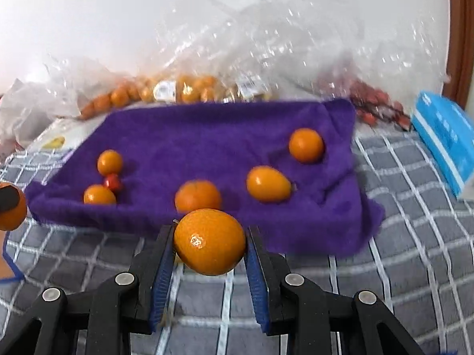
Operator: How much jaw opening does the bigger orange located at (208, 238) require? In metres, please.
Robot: Somewhere near 0.032 metres.
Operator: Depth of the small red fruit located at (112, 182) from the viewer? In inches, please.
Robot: 10.2 inches, roughly.
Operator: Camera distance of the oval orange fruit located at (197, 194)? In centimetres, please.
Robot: It's 21.2 centimetres away.
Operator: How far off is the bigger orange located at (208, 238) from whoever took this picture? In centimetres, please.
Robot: Depth: 10.1 centimetres.
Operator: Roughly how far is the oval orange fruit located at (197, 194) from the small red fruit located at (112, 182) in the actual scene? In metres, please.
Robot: Around 0.108 metres, point to point.
